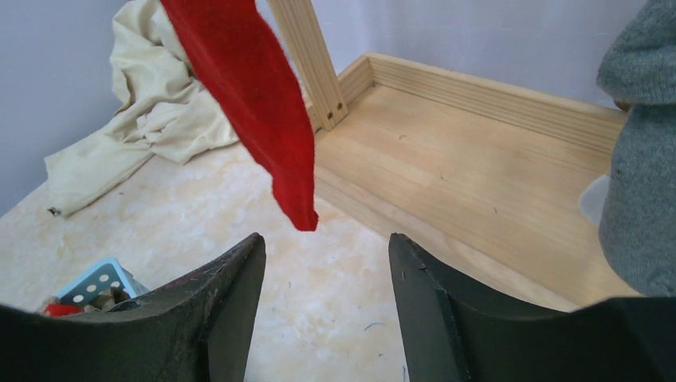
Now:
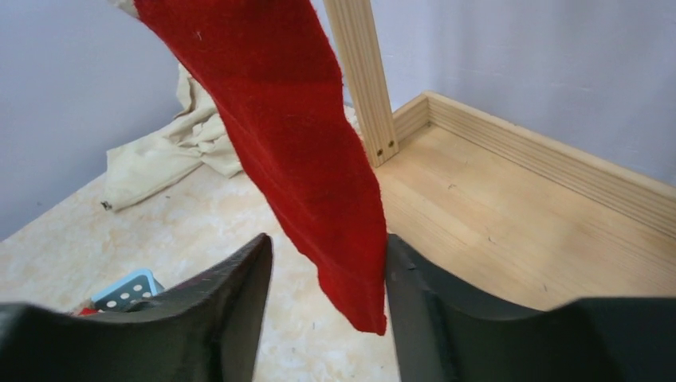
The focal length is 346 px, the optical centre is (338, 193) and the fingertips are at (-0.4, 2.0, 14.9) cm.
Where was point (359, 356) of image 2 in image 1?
[337, 302]
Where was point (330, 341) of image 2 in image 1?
[307, 294]
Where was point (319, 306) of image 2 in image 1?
[292, 266]
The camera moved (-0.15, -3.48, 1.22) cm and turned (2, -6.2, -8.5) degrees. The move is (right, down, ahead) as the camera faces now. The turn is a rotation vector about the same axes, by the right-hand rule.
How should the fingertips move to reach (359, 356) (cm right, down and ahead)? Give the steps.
Match in image 1: (337, 302)
Lens distortion: small
With the camera's turn undone = (337, 302) rotated by (-2, 6.2, 8.5) degrees = (357, 317)
Disparity in y = 317 - 356 = -39 px
Pixels from centre = 317 - 193 = 124 px
Depth = (focal length · move down - pixels from centre · move ahead) / disparity = (346 · (-3.48) - 124 · 1.22) / (-39) = (-1204.08 - 151.28) / (-39) = -1355.36 / (-39) = 34.8 cm
Right of the camera ≈ 2.2 cm
Down from the camera ≈ 16.6 cm
Offset = (right, down, depth) - fingertips = (2.2, 16.6, 34.8) - (-0.4, 2.0, 14.9) = (2.6, 14.6, 19.9) cm
Between the fingers? no
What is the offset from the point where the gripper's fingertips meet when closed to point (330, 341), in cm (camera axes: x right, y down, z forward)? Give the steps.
Match in image 1: (307, 294)
Lens distortion: small
With the camera's turn undone = (307, 294) rotated by (-2, 6.2, 8.5) degrees = (329, 304)
Disparity in y = 304 - 341 = -37 px
Pixels from centre = 304 - 193 = 111 px
Depth = (focal length · move down - pixels from centre · move ahead) / disparity = (346 · (-3.48) - 111 · 1.22) / (-37) = (-1204.08 - 135.42) / (-37) = -1339.5 / (-37) = 36.2 cm
Right of the camera = (x - centre x) · depth / focal length = (330 - 338) · 36.2 / 346 = -0.8 cm
Down from the camera = (y - centre y) · depth / focal length = (341 - 193) · 36.2 / 346 = 15.5 cm
Offset = (right, down, depth) - fingertips = (-0.8, 15.5, 36.2) - (-0.4, 2.0, 14.9) = (-0.4, 13.5, 21.3) cm
Between the fingers? no
